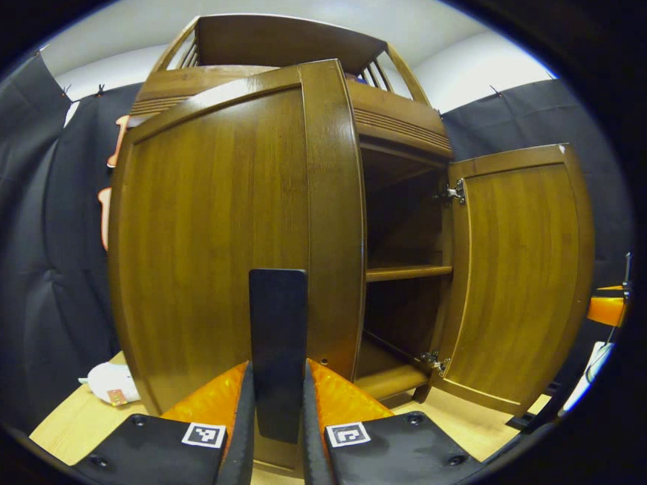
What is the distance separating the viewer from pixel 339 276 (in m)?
0.15

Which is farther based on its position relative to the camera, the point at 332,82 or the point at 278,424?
the point at 332,82

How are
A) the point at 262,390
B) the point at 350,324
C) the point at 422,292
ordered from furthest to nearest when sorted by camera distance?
the point at 422,292 > the point at 350,324 > the point at 262,390

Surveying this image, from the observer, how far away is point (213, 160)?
6.89 inches

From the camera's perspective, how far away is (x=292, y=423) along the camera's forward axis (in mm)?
110

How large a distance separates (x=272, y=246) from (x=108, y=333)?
1.08 metres

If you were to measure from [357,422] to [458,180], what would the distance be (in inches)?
17.88

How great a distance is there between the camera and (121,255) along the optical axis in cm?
19.5

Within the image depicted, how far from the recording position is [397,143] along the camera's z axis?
1.211ft

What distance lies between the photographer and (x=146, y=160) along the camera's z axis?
0.19 m

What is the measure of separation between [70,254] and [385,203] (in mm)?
1155

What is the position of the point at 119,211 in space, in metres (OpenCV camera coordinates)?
(-0.228, -0.046, 0.196)

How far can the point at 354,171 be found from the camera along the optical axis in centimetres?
15.1

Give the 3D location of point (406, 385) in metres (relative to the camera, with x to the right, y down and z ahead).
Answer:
(0.196, 0.332, 0.397)

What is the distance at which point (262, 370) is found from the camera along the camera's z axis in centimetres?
10.8

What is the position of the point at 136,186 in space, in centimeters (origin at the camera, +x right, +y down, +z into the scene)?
(-20.1, -7.6, 19.6)

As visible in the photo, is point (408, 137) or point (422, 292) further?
point (422, 292)

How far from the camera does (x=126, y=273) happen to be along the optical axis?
19.4cm

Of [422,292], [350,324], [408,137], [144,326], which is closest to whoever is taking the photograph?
[350,324]

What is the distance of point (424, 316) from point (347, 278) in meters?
0.43

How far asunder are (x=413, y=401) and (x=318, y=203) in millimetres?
588

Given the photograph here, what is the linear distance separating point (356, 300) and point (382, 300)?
0.56 metres

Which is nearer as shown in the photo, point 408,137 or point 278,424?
point 278,424
